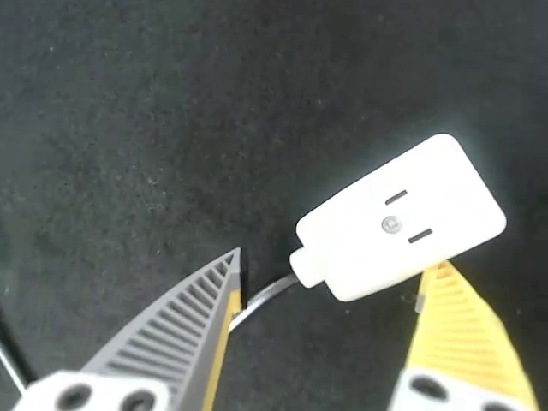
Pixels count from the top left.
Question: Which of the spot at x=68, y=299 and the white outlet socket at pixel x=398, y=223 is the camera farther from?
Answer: Ranking the spot at x=68, y=299 and the white outlet socket at pixel x=398, y=223 by depth, the farther comes out as the spot at x=68, y=299.

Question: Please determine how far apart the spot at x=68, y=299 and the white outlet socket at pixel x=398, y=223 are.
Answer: From the spot at x=68, y=299 to the white outlet socket at pixel x=398, y=223 it is 12.4 cm.

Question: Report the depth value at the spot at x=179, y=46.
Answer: The z-distance from the camera to the spot at x=179, y=46 is 13.2 cm.

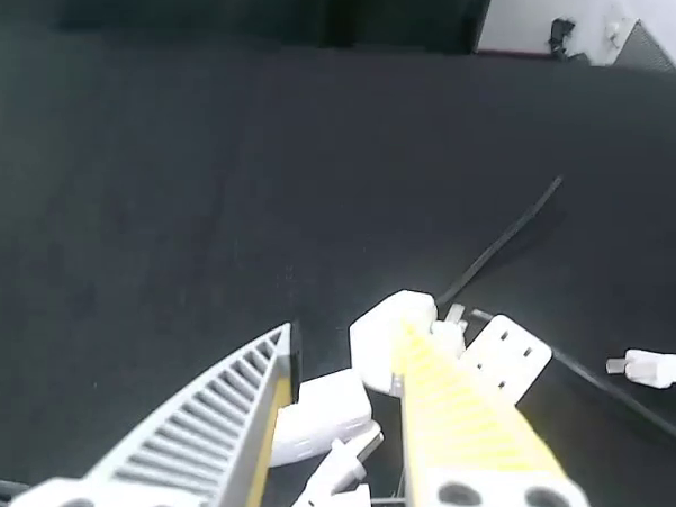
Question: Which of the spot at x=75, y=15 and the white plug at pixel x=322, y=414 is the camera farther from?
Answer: Ranking the spot at x=75, y=15 and the white plug at pixel x=322, y=414 by depth, the farther comes out as the spot at x=75, y=15.

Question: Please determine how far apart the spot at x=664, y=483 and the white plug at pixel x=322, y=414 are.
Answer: From the spot at x=664, y=483 to the white plug at pixel x=322, y=414 it is 15.0 cm.

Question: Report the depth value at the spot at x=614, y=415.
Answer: The z-distance from the camera to the spot at x=614, y=415 is 23.9 cm.

